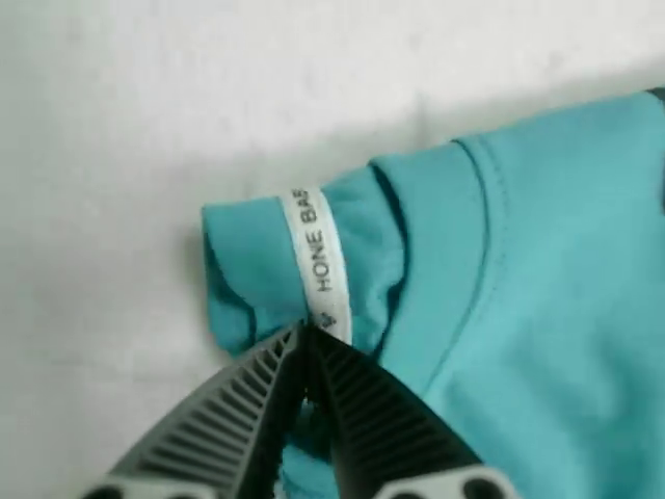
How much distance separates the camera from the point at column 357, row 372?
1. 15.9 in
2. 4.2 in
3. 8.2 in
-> 2
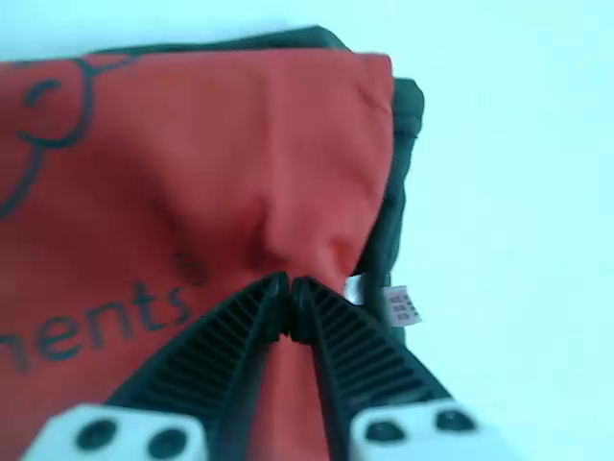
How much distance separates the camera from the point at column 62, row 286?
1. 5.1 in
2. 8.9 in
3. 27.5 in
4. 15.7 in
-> 1
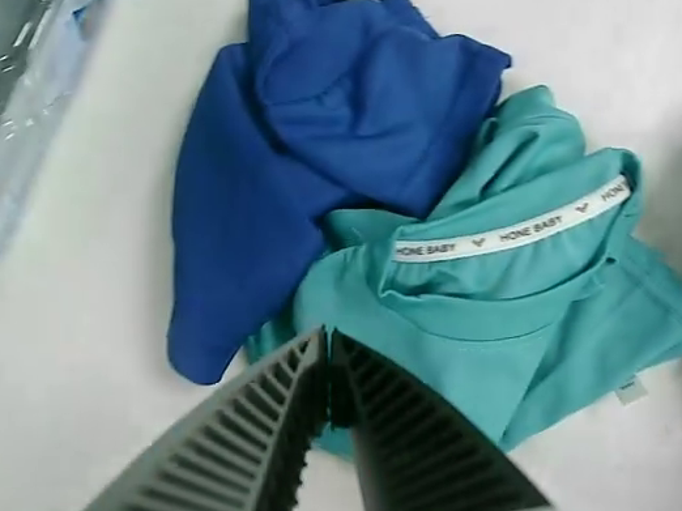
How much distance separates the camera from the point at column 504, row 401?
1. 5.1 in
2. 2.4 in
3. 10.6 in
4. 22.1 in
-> 3
